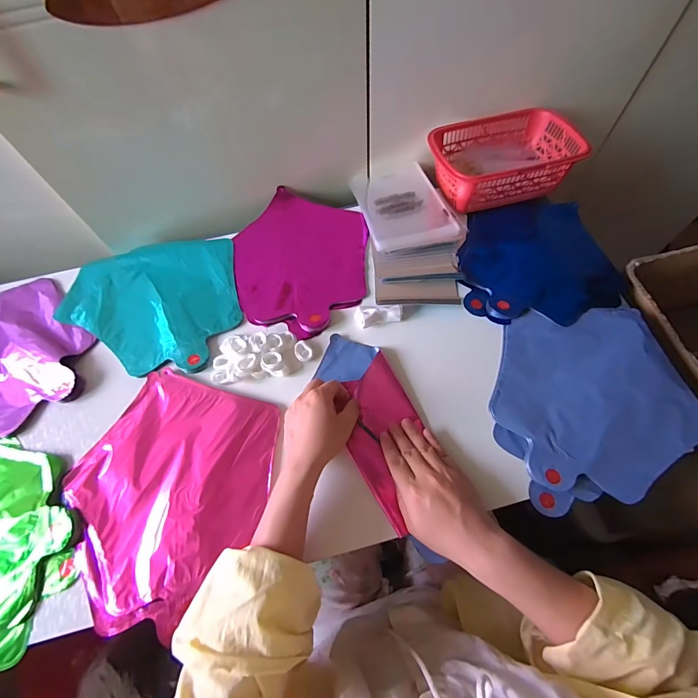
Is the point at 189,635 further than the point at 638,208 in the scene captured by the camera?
No

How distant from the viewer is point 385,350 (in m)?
0.462

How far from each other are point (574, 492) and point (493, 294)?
0.859 ft

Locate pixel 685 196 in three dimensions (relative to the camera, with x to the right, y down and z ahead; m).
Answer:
(0.972, -0.439, 1.021)

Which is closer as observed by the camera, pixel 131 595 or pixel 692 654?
pixel 692 654

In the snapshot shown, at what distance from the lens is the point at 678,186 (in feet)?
3.329

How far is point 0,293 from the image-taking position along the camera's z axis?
543 millimetres

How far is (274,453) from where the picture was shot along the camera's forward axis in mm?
411

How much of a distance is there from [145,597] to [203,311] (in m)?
0.338

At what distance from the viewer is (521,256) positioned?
1.749ft

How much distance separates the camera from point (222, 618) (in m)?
0.282

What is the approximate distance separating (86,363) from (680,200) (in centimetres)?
151.1

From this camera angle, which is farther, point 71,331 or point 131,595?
point 71,331

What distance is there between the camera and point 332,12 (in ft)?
1.848

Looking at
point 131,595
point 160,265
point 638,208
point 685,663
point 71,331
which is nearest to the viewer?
point 685,663

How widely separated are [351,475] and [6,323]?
0.539 meters

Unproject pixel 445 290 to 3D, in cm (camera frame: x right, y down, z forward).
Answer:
(13.8, -8.4, 50.7)

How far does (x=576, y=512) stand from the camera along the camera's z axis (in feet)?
2.497

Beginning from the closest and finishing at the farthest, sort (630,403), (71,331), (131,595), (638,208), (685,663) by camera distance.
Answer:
(685,663), (131,595), (630,403), (71,331), (638,208)

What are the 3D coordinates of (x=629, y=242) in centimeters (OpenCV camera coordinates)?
(97.0, -36.9, 122.6)

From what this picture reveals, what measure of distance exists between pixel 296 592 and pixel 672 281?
958mm

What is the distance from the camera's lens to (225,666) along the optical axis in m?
0.265

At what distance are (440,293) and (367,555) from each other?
39.2cm
